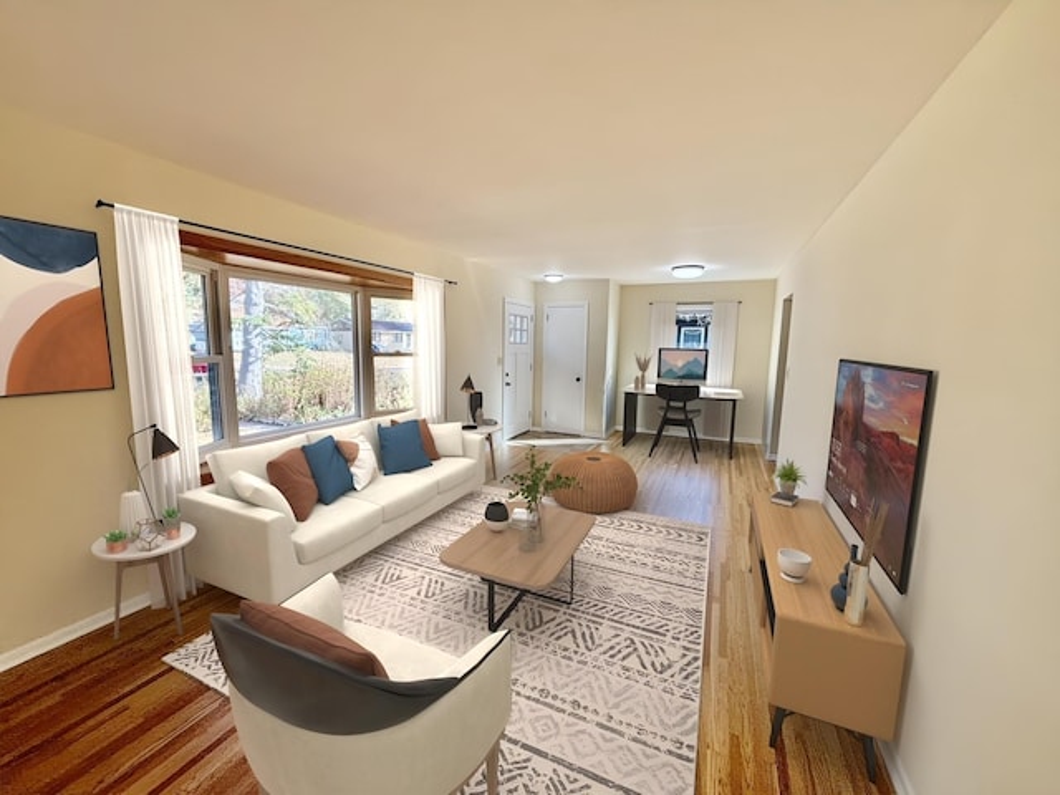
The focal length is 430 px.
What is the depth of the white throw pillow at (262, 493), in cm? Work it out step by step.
Edge pixels: (229, 476), (296, 522)
True span ≈ 44.2 cm
Span in pixels = √((296 - 229)² + (522 - 476)²) = 81 px
Distance = focal length · true span / span in pixels = 430 · 44.2 / 81 = 234.6 cm
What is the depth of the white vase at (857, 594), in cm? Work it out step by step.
Edge pixels: (860, 563), (853, 626)
True span ≈ 21.9 cm
Span in pixels = √((860 - 853)² + (626 - 563)²) = 63 px
Distance = focal length · true span / span in pixels = 430 · 21.9 / 63 = 149.5 cm
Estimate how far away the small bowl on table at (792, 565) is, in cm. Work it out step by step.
Edge pixels: (776, 560), (812, 560)
True span ≈ 14.7 cm
Span in pixels = 812 - 776 = 36 px
Distance = focal length · true span / span in pixels = 430 · 14.7 / 36 = 175.6 cm
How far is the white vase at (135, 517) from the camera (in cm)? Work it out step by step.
Edge pixels: (134, 490), (134, 538)
True span ≈ 23.8 cm
Span in pixels = 538 - 490 = 48 px
Distance = focal length · true span / span in pixels = 430 · 23.8 / 48 = 213.2 cm
